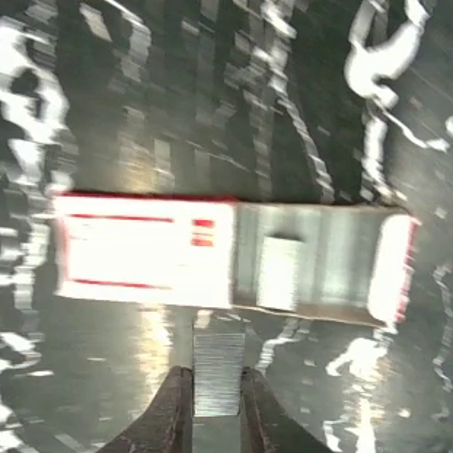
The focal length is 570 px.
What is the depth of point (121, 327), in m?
0.234
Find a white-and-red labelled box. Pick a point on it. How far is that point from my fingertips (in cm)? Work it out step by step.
Where the fingertips would meet: pixel (220, 388), depth ≈ 14.9 cm
White-and-red labelled box: pixel (128, 249), depth ≈ 21.2 cm
Forward = object depth - fingertip depth = 21.2 - 14.9 = 6.3 cm
Right of the fingertips ≈ -3.5 cm
Down from the fingertips ≈ -4.3 cm
Total distance = √(forward² + right² + down²) = √(6.3² + (-3.5)² + (-4.3)²) = 8.4 cm
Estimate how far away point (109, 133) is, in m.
0.212
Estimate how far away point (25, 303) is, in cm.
23.9
